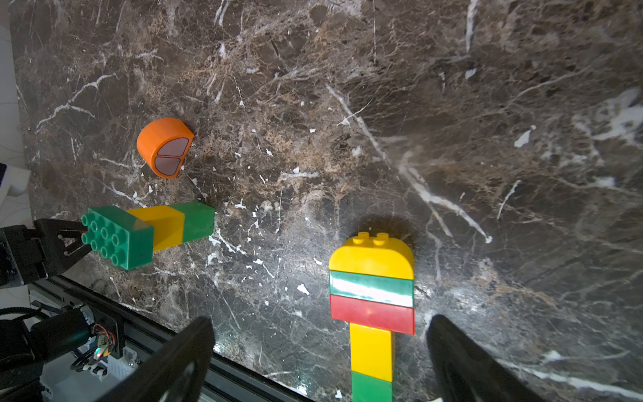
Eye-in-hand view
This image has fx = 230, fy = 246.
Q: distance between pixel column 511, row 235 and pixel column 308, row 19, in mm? Approximately 230 mm
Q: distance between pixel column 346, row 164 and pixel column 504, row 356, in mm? Approximately 180 mm
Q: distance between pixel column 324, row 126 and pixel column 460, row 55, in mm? Approximately 111 mm
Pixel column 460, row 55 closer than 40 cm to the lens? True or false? True
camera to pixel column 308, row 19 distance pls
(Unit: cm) Approximately 20.2 cm
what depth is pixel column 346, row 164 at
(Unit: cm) Approximately 20.0 cm
